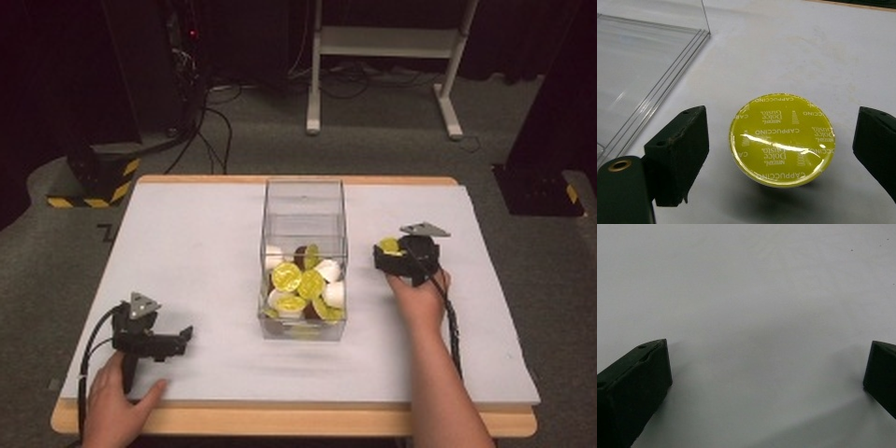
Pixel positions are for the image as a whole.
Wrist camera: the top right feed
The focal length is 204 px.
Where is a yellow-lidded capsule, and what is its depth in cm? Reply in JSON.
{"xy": [782, 139], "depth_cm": 10.0}
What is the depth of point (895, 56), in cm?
19.4
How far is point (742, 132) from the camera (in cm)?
10.3
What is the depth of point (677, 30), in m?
0.22
